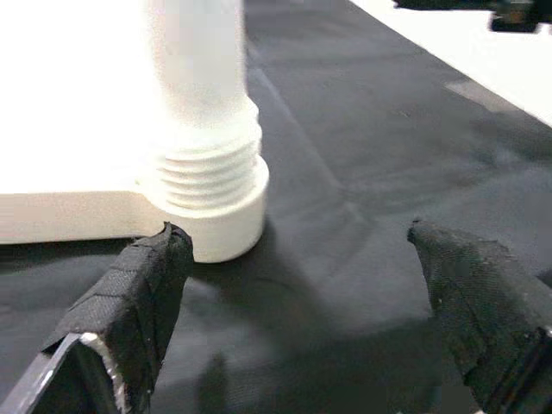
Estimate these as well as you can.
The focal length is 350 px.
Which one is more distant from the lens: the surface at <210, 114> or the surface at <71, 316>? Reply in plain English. The surface at <210, 114> sits farther back.
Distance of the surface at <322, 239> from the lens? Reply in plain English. I'd estimate 19.8 cm.
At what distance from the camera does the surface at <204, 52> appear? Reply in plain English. 11.6 cm.
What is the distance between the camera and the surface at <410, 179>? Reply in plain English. Depth: 24.3 cm.
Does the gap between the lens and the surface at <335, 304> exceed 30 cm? Nope.
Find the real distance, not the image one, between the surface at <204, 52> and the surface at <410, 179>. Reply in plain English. Estimated: 17.5 cm.
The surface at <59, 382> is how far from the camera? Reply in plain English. 5.4 cm from the camera.
